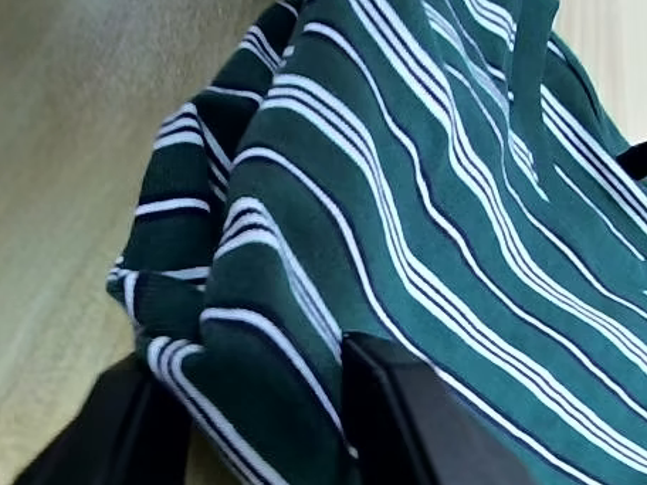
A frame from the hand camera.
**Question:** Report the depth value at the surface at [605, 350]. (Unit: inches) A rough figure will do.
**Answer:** 7 inches, roughly.

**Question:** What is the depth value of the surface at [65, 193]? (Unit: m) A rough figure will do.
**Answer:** Depth: 0.12 meters.

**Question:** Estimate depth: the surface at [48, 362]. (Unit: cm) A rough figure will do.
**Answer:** That's 10 centimeters.

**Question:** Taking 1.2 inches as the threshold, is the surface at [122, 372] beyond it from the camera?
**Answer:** yes

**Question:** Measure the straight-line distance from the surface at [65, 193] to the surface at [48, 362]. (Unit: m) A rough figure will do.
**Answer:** About 0.05 meters.

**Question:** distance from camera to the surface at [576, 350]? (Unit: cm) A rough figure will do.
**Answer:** The depth is 16 centimeters.

